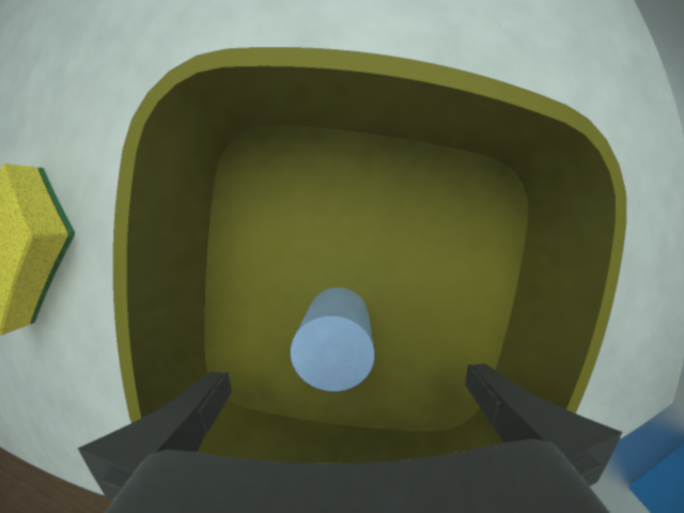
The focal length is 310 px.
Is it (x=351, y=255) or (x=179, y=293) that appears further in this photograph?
(x=351, y=255)

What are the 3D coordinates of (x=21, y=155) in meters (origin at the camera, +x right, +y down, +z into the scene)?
(-0.262, -0.082, 0.147)

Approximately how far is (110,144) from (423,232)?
0.19m

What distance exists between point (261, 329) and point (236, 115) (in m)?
0.10

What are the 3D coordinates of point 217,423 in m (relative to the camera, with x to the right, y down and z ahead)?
(-0.064, 0.085, 0.134)

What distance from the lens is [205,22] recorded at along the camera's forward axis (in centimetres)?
13.4

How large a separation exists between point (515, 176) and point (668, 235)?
0.15 m

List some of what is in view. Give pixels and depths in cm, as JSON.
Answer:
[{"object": "bin", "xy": [372, 213], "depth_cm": 14.1}, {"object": "cylinder", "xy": [333, 341], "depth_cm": 10.4}, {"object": "sponge", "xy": [19, 246], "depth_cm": 11.3}]

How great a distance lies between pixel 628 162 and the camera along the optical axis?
0.13m

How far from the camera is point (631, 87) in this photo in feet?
0.41

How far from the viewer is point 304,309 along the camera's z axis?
14.8 centimetres

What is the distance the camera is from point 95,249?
6.01 inches

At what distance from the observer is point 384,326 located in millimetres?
147

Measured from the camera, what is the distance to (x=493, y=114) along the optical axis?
8.6cm

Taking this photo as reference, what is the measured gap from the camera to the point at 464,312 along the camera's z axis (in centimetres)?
14.5

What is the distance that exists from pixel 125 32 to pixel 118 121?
0.07 m

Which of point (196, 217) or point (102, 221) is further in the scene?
point (102, 221)
